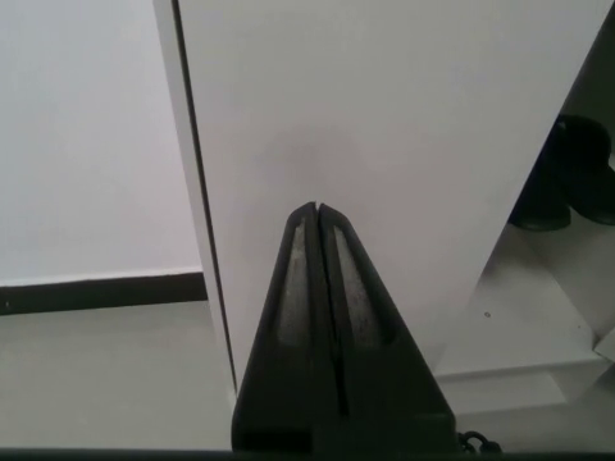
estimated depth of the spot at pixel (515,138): 13 inches
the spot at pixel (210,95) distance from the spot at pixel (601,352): 26 inches
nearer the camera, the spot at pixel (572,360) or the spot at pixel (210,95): the spot at pixel (210,95)
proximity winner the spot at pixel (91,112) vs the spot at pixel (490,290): the spot at pixel (91,112)
